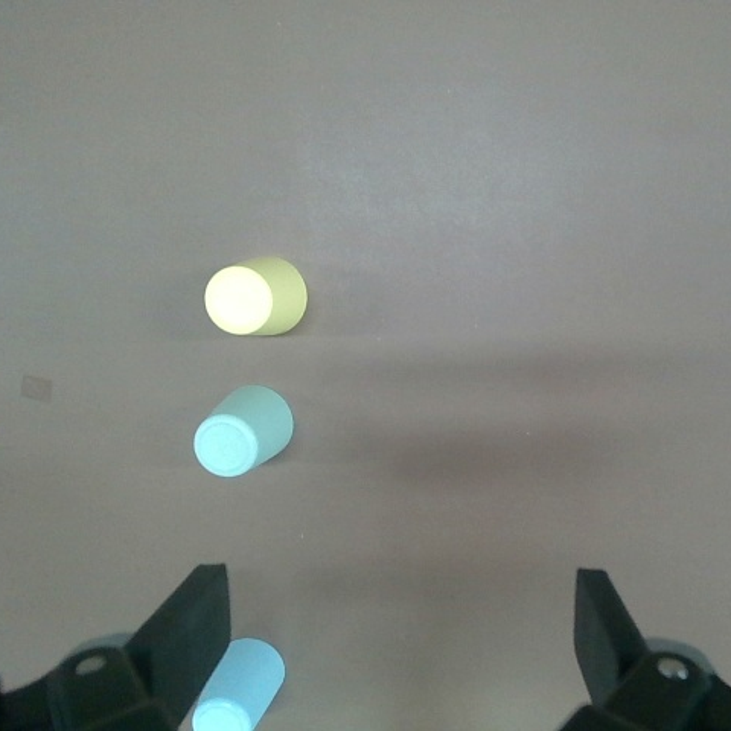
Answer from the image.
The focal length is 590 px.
Prompt: Is the yellow cup near column 258, row 296's width bigger than 1.3 in?
a. No b. Yes
Response: b. Yes

